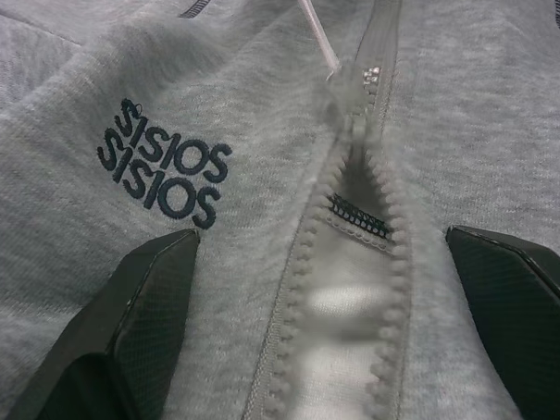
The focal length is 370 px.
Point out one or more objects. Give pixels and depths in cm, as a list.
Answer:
- dark logo (167, 172): 10.6 cm
- zipper (358, 130): 10.8 cm

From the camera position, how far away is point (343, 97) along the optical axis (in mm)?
115

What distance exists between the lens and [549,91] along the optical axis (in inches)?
4.67

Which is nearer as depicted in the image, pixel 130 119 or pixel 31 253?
pixel 31 253

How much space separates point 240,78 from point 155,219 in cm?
5.6

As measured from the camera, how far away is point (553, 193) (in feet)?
0.331

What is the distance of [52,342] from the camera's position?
68 mm

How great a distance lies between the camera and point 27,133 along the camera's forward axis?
3.13 inches

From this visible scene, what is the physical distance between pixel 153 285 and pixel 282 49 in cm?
9.6

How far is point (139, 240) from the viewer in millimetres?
94

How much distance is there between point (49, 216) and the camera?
3.15 inches

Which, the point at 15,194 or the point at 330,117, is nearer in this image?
the point at 15,194

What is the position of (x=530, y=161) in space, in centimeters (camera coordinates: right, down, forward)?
(7.4, -1.4, 10.7)

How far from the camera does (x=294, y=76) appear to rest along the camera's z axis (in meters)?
0.125

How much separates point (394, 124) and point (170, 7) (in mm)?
93

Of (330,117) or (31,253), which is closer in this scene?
(31,253)

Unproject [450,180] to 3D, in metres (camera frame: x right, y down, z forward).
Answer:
(0.049, -0.008, 0.105)

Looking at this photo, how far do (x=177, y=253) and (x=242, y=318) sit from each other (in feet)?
0.070
